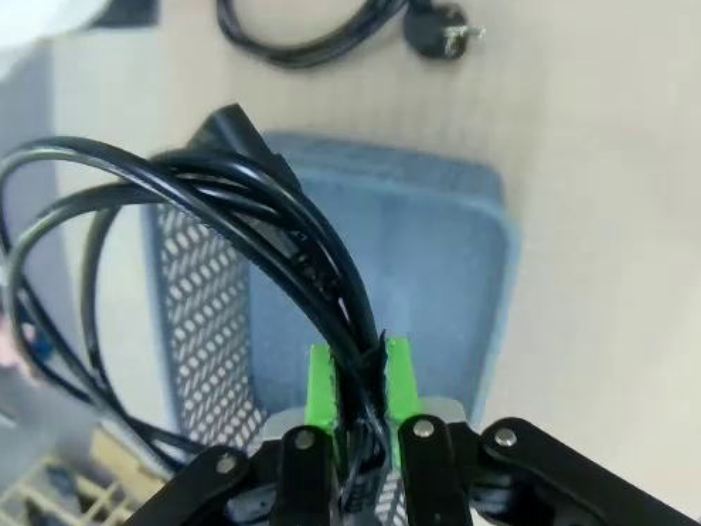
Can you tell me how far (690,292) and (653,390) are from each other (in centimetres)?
9.5

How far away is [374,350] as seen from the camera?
5.58 inches

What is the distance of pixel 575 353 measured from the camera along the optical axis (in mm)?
386

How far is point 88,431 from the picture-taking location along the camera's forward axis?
7.734 feet

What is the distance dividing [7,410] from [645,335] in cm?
340.1

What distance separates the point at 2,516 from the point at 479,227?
10.154 feet

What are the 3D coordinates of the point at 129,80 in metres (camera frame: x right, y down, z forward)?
(-0.219, -0.178, 0.453)

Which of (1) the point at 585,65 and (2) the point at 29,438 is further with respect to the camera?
(2) the point at 29,438

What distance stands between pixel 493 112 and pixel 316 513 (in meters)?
0.310

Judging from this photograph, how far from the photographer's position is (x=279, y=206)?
131 mm

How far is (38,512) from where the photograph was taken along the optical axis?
2270 millimetres

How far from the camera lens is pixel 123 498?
2478 mm

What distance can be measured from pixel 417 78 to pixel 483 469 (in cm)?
29.8

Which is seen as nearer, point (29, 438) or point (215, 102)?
point (215, 102)

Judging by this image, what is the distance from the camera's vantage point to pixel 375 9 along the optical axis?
31.5 centimetres

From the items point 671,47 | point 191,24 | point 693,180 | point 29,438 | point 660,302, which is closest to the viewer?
point 671,47

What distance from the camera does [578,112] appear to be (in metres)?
0.315

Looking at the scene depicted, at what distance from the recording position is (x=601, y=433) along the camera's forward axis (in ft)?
1.336

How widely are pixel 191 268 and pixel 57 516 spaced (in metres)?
2.795

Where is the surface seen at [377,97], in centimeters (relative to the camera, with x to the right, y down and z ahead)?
(1.9, -11.9, 35.6)

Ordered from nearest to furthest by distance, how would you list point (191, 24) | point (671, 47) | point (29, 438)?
1. point (671, 47)
2. point (191, 24)
3. point (29, 438)

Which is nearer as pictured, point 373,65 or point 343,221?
point 373,65

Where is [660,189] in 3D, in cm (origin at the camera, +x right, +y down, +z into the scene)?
(21.9, -5.1, 31.5)
